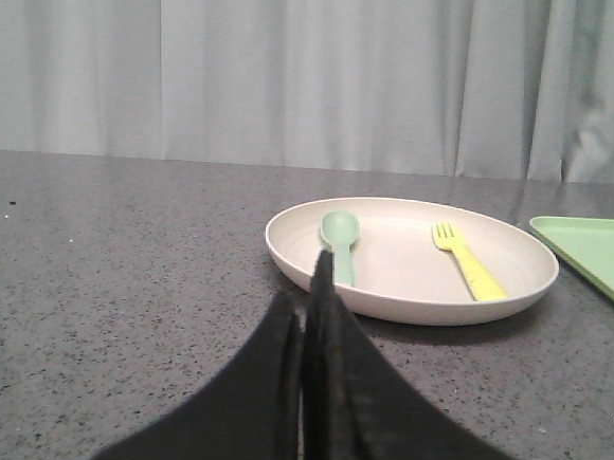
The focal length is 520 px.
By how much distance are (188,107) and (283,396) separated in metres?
0.733

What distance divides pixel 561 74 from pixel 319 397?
78.1cm

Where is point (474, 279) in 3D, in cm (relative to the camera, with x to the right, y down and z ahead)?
(12.7, 3.8, 39.4)

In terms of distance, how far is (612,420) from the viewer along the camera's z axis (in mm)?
270

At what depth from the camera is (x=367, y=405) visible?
75 mm

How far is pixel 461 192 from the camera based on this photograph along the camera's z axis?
70.4 cm

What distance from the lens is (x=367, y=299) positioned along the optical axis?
1.069ft

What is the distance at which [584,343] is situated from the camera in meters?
0.342

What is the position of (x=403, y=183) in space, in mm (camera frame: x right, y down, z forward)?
(139, -67, 740)

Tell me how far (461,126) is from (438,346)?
0.518 m

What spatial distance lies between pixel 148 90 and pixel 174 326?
20.40 inches

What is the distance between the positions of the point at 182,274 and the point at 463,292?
217mm

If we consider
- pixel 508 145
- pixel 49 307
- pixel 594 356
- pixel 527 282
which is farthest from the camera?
pixel 508 145

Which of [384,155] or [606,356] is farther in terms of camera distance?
[384,155]

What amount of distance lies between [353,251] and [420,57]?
1.347ft

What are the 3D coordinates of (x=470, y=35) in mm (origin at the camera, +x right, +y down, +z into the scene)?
(230, -274, 722)

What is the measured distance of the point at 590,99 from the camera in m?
0.767

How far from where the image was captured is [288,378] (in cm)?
9.1

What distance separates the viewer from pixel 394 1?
0.719 metres

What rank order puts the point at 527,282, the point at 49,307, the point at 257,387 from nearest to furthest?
the point at 257,387 → the point at 49,307 → the point at 527,282

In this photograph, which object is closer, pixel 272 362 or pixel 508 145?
pixel 272 362

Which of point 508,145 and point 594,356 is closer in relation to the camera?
point 594,356

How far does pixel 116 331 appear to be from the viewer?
32.6 centimetres
